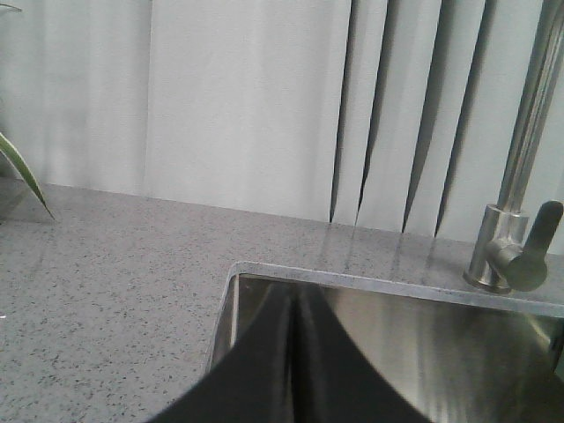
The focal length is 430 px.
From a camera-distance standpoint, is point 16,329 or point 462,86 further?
point 462,86

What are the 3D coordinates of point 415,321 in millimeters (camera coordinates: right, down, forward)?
(156, 143, 470)

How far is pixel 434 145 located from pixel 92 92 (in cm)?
47.2

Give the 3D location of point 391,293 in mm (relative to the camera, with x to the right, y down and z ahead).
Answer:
(129, 112, 465)

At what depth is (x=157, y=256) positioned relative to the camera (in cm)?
44.7

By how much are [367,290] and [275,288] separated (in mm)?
386

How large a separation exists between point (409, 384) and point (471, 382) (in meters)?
0.070

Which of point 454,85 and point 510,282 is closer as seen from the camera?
point 510,282

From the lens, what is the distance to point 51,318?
32.6 centimetres

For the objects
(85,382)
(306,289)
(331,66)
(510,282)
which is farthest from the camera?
(331,66)

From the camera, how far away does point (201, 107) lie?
0.587 meters

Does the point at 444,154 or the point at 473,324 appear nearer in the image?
the point at 473,324

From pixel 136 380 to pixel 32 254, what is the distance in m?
0.212

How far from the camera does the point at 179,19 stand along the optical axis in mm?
558

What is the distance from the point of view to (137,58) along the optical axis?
1.888ft

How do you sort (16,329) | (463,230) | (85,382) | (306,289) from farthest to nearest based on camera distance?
(463,230) > (16,329) > (85,382) > (306,289)

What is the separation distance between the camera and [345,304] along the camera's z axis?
0.467m

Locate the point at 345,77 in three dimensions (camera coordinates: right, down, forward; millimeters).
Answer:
(99, -149, 575)

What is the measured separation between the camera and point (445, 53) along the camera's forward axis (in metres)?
0.562

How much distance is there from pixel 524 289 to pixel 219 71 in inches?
17.05

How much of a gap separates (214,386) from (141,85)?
1.876 feet

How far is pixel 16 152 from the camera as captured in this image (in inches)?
17.08

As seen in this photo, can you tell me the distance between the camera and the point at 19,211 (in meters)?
0.517
